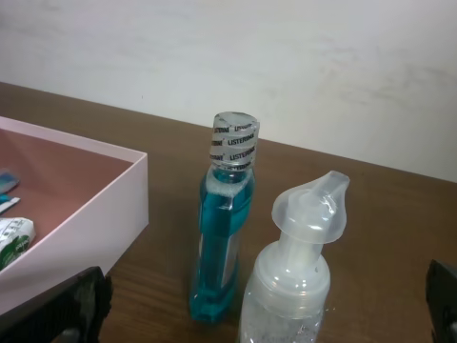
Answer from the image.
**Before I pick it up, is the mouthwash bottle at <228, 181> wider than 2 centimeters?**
yes

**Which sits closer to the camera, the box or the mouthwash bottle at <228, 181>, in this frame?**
the mouthwash bottle

